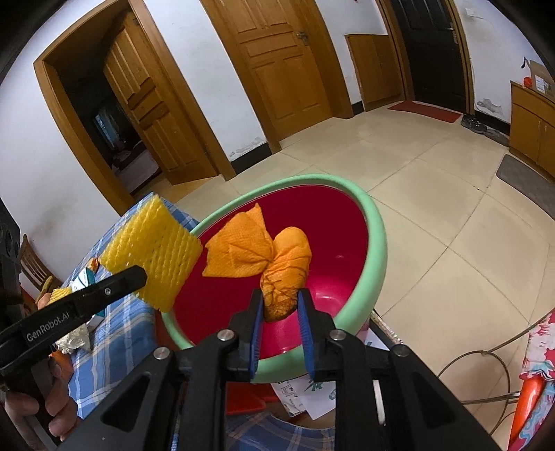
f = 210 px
Operator: Which has the larger distance to the camera, the spot at (118, 119) or the knotted orange cloth at (277, 256)?
Robot: the spot at (118, 119)
Operator: Quick sanity check: the spot at (280, 390) more than 72 cm out from the camera?
Robot: nope
Operator: In the actual world, the knotted orange cloth at (277, 256) is how far from the spot at (118, 119)?
Robot: 414.0 cm
Operator: Which is closest to the camera between the spot at (382, 372) and the spot at (316, 225)?
Robot: the spot at (382, 372)
Operator: Find the difference in distance from the camera, the spot at (299, 142) versus the spot at (398, 328).
Robot: 116.1 cm
Operator: What's the camera's distance to the spot at (381, 78)?
Robot: 161.6 cm
